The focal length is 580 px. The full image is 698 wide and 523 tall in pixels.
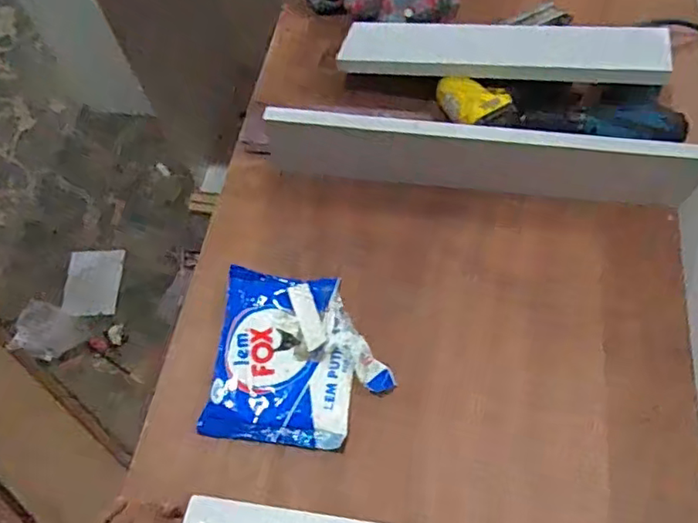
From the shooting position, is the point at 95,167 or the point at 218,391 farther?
the point at 95,167

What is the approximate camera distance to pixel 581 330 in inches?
23.99

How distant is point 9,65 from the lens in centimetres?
218.9

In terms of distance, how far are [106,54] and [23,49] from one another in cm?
37.9

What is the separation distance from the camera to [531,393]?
57.6cm

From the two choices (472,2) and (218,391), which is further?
(472,2)

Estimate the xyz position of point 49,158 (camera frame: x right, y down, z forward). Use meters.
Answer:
(-0.990, -0.334, 1.985)

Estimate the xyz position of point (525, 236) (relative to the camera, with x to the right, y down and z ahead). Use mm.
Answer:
(204, -27, 661)

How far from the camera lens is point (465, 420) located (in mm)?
571

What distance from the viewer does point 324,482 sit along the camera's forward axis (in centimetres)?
55.0

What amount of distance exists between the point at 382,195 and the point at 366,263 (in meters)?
0.092

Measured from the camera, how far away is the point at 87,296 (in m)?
1.687

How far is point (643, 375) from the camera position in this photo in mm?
586

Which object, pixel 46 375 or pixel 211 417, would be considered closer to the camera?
pixel 211 417

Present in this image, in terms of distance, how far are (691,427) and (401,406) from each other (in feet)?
0.938

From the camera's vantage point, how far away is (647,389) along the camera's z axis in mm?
578

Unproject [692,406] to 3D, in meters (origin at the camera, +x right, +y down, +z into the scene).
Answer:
(0.345, 0.146, 0.559)

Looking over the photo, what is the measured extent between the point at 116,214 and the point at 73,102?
431 millimetres

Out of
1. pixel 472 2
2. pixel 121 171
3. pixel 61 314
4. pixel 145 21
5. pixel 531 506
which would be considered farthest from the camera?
pixel 121 171

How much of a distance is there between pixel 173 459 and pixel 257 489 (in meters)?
0.089

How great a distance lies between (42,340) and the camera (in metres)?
1.614

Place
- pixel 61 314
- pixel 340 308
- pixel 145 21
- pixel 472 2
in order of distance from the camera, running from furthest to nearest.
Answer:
1. pixel 61 314
2. pixel 145 21
3. pixel 472 2
4. pixel 340 308

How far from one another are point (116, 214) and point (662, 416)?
1.763 metres
